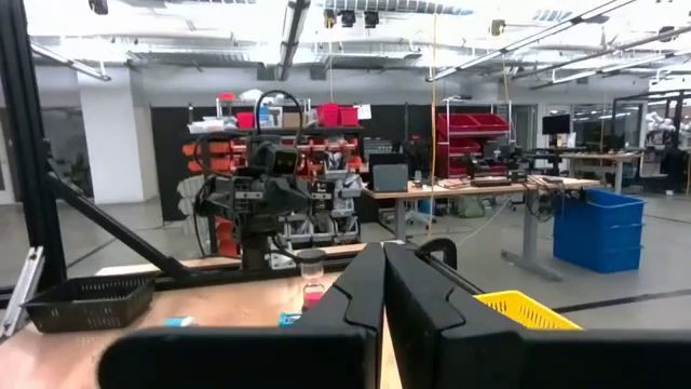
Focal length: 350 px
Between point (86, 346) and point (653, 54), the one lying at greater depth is point (653, 54).
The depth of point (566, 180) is 2.6 m.
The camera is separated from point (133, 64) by 4.5 m.
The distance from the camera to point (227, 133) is 2.3 m.
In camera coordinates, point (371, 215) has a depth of 3.7 m.
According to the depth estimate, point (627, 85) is 5.0 m from the camera.
